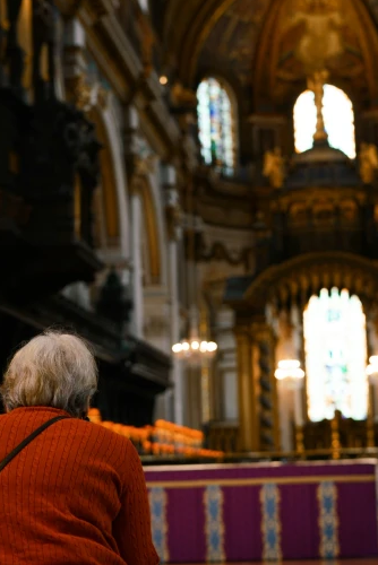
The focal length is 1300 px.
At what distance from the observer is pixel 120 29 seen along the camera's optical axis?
23.0 m

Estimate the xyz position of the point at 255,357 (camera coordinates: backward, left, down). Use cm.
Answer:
(-2957, -150, 171)

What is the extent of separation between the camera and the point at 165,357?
26.2 m

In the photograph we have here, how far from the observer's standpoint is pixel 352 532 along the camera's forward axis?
392 inches

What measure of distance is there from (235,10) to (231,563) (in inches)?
1060

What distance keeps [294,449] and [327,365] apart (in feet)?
10.7

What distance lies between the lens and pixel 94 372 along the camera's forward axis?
289 centimetres

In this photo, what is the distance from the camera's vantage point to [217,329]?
34773 mm

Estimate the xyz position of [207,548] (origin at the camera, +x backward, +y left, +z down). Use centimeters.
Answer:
(-992, -14, 202)

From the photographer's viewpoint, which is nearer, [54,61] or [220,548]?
[220,548]

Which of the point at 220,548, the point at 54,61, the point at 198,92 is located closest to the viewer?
the point at 220,548

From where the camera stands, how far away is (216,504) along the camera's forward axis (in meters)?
9.97

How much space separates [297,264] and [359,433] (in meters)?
4.15

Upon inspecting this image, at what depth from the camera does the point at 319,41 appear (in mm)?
34785

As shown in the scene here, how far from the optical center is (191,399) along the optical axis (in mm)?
30804

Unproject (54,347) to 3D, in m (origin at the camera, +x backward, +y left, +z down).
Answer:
(-2.81, 0.29, 0.14)

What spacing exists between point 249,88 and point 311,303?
712cm

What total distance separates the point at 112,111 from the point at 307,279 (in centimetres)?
751

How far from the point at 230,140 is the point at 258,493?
87.7 feet

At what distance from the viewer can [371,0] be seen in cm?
3471

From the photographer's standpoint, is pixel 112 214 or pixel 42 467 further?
pixel 112 214

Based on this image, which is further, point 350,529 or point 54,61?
point 54,61

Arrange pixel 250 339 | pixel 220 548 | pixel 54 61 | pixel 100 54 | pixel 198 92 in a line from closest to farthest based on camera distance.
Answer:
pixel 220 548
pixel 54 61
pixel 100 54
pixel 250 339
pixel 198 92
